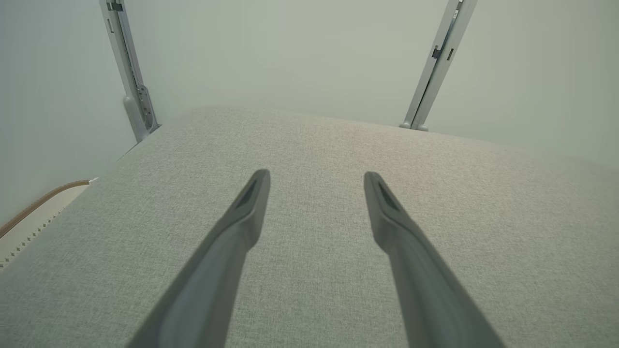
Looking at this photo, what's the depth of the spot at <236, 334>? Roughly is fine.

Around 7 in.

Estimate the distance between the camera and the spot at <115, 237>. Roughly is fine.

Around 9 in.

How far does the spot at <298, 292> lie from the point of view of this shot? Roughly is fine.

Around 8 in.

